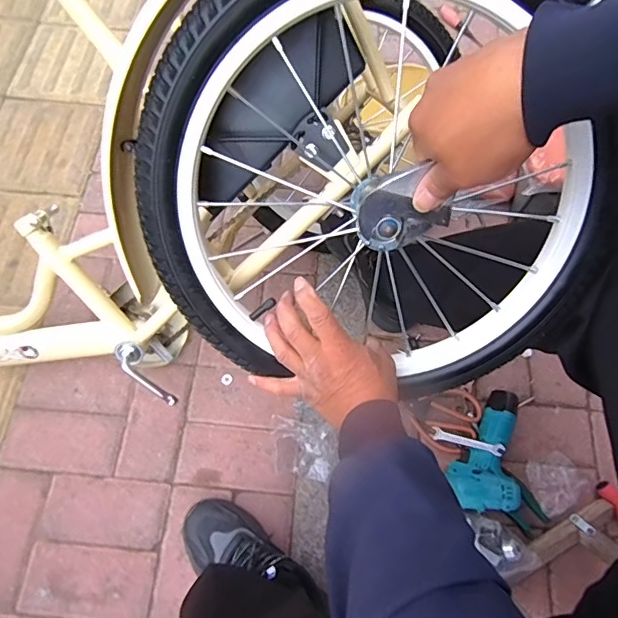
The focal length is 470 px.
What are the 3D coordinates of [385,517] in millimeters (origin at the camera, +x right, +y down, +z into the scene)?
(53, 144, 325)

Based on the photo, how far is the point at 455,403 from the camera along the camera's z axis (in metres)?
0.808

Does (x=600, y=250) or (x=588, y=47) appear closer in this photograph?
(x=588, y=47)

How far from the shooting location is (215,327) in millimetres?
475

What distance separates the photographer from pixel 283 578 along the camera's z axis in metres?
0.592

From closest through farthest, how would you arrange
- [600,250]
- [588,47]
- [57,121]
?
[588,47], [600,250], [57,121]

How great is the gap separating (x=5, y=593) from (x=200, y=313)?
55.9 centimetres

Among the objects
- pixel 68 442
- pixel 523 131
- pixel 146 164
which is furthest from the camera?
pixel 68 442

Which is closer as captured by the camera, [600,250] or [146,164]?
[146,164]

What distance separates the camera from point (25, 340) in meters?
0.741

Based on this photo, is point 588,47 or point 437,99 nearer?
point 588,47

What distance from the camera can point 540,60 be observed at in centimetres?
26.5

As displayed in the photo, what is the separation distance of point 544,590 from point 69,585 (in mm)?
705

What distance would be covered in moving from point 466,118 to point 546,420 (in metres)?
0.683

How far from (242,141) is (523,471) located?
68.4 cm

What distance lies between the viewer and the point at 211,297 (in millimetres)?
464

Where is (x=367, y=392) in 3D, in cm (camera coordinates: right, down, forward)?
(5.7, 8.1, 45.0)

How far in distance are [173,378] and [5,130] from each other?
2.172 feet

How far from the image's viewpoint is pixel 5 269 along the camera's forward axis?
86.9 centimetres

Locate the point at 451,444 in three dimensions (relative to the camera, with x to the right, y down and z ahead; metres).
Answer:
(0.235, 0.223, 0.771)

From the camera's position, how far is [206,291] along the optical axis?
46.0 cm

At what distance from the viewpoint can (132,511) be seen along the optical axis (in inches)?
28.70

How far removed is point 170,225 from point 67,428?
0.521 m
